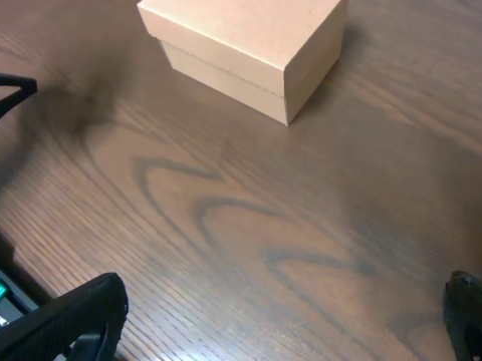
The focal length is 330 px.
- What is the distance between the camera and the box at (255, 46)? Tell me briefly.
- Estimated at 32 cm.
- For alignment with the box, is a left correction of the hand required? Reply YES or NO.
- YES
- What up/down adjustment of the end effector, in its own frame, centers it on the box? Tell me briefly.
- 6 cm up relative to the gripper axis.
